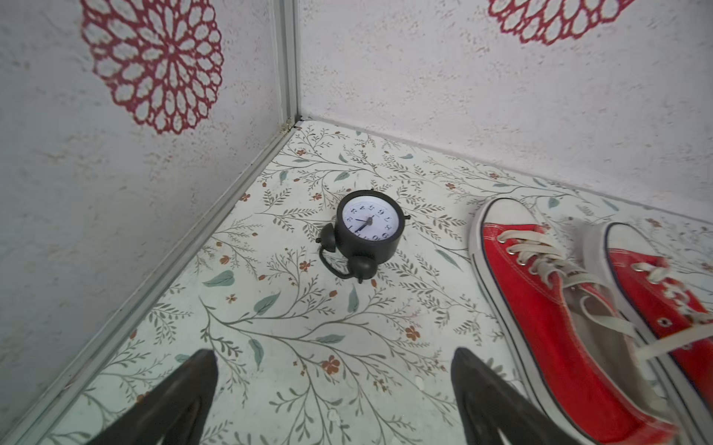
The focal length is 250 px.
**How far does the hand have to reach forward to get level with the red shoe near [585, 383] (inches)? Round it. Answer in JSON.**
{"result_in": 2}

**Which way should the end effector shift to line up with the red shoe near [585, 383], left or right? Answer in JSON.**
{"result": "right"}

